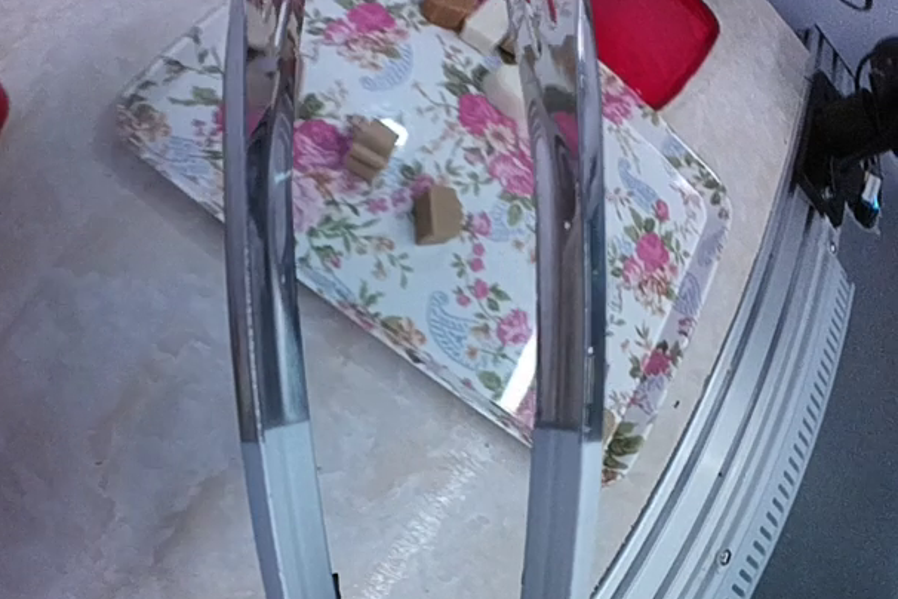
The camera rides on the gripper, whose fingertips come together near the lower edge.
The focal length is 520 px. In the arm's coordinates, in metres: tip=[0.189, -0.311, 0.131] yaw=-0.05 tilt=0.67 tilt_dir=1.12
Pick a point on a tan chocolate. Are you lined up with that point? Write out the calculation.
Tan chocolate: at (448, 2)
Where the gripper would land if lowered straight down: (342, 501)
Gap right in the picture ≈ 0.048 m
Gap up in the picture ≈ 0.248 m
Picture right, in the arm's axes = (cos(yaw), sin(yaw)) = (cos(-0.05), sin(-0.05)) = (0.999, -0.050)
Picture up, in the arm's axes = (-sin(yaw), cos(yaw)) = (0.050, 0.999)
Move = gap right × picture right + gap up × picture up = 0.048 × (0.999, -0.050) + 0.248 × (0.050, 0.999) = (0.060, 0.245) m
Target = tip + move = (0.189, -0.311) + (0.060, 0.245) = (0.249, -0.066) m
Length of the move = √(0.060² + 0.245²) = 0.252 m
Lined up (within 0.02 m)? 0.252 ≥ 0.02, so no
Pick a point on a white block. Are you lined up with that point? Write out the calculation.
White block: at (485, 30)
Where the gripper would land if lowered straight down: (342, 501)
Gap right in the picture ≈ 0.068 m
Gap up in the picture ≈ 0.234 m
Picture right, in the arm's axes = (cos(yaw), sin(yaw)) = (cos(-0.05), sin(-0.05)) = (0.999, -0.050)
Picture up, in the arm's axes = (-sin(yaw), cos(yaw)) = (0.050, 0.999)
Move = gap right × picture right + gap up × picture up = 0.068 × (0.999, -0.050) + 0.234 × (0.050, 0.999) = (0.080, 0.230) m
Target = tip + move = (0.189, -0.311) + (0.080, 0.230) = (0.269, -0.081) m
Length of the move = √(0.080² + 0.230²) = 0.244 m
Lined up (within 0.02 m)? 0.244 ≥ 0.02, so no
